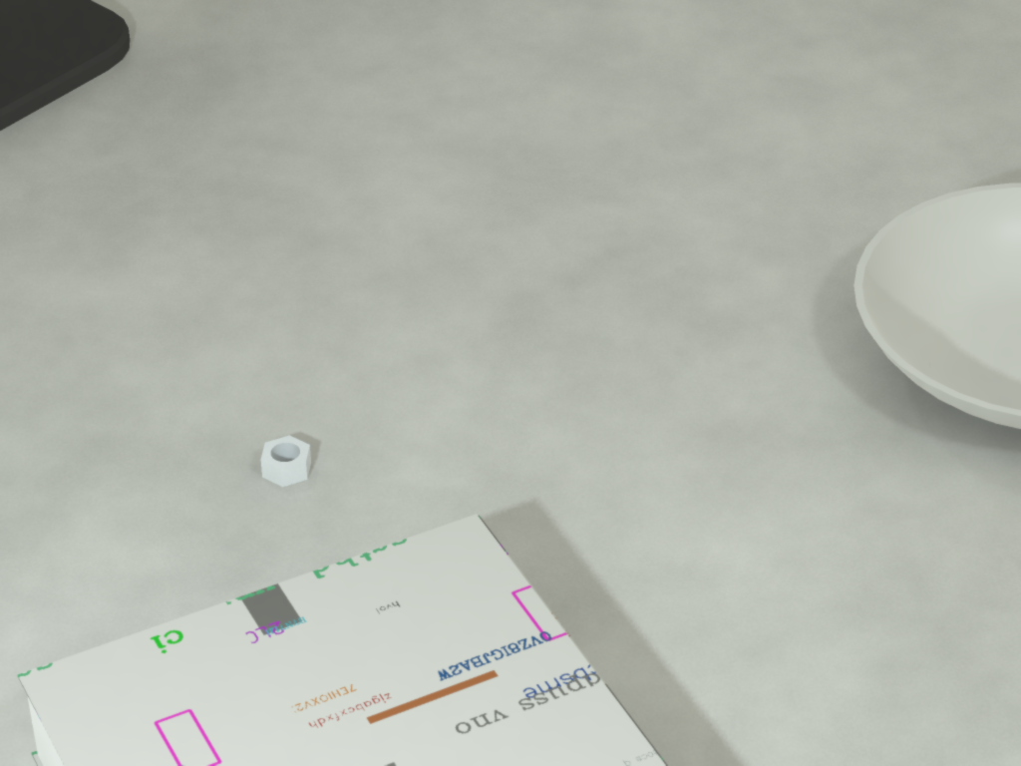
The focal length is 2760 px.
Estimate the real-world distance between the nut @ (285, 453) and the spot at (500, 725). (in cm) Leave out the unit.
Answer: 18.4
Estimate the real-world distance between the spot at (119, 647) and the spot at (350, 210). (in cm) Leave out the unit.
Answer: 28.9
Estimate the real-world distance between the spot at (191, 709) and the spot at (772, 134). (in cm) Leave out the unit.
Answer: 41.4
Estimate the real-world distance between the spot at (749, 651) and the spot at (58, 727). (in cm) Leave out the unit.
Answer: 22.7
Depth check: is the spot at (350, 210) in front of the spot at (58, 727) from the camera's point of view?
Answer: No
